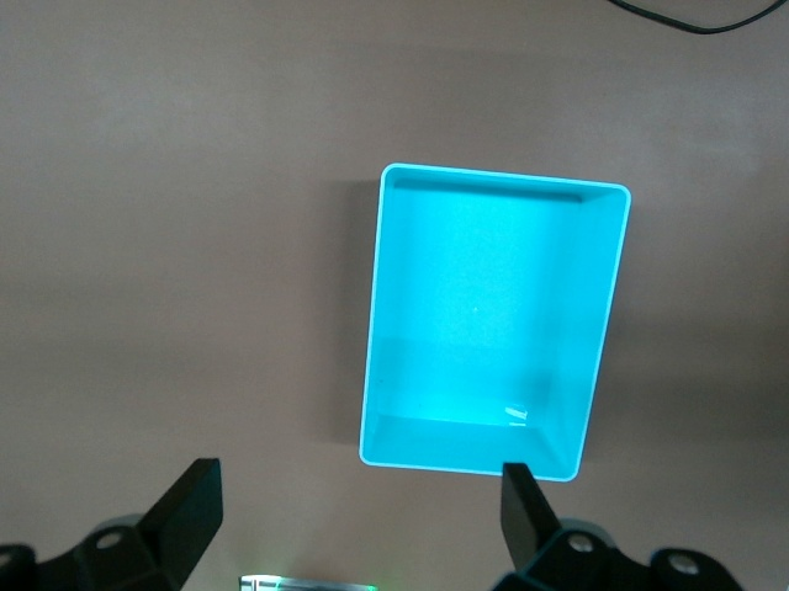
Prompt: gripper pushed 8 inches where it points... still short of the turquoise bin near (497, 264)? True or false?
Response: true

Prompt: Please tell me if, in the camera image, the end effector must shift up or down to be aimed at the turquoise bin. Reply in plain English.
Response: To be aimed dead at the turquoise bin, I should move in my camera view up.

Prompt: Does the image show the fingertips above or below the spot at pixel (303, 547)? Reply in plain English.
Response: The fingertips appear above the spot at pixel (303, 547) in the image.

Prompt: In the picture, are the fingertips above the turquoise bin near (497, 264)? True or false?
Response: False.

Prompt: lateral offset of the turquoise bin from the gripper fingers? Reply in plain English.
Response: Lining my fingers up with the turquoise bin takes a sideways move of 5.0 inches right.

